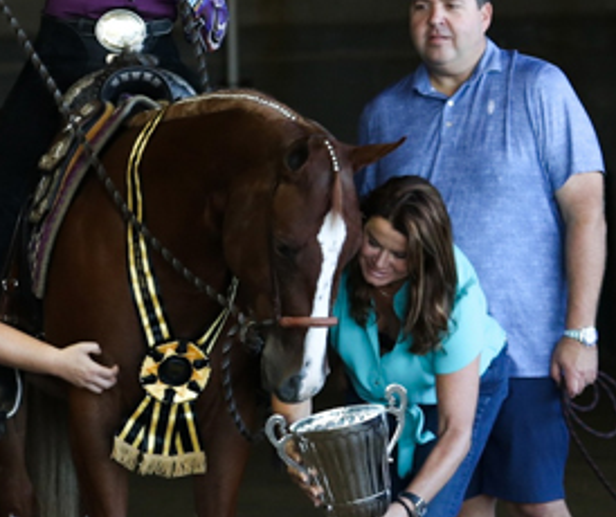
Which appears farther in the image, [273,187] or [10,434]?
[10,434]

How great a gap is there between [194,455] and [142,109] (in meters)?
0.97

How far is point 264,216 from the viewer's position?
6872mm

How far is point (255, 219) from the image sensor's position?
22.7 feet

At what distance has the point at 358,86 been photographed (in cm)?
2238

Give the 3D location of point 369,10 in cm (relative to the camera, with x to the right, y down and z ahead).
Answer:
(40, -159, 2241)

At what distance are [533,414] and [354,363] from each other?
0.60 metres

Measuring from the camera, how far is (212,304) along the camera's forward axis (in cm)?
753

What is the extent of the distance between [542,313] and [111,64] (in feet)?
4.21

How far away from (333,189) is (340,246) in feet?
0.36

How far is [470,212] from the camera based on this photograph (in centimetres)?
784

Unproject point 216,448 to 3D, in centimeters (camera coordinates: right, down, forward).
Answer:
(-20, 42, 769)

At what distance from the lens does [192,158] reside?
741 cm

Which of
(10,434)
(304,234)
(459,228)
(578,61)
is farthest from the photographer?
(578,61)

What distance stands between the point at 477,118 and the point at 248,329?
116cm

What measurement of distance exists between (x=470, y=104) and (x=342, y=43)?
14525 mm

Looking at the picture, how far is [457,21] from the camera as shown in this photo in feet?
25.3

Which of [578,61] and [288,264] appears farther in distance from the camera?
[578,61]

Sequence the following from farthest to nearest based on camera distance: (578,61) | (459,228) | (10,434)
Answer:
(578,61) > (10,434) > (459,228)

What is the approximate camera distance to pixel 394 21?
22.4 meters

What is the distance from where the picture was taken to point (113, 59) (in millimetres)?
8460

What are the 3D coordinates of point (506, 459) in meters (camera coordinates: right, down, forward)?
(0.45, 0.46, 7.92)
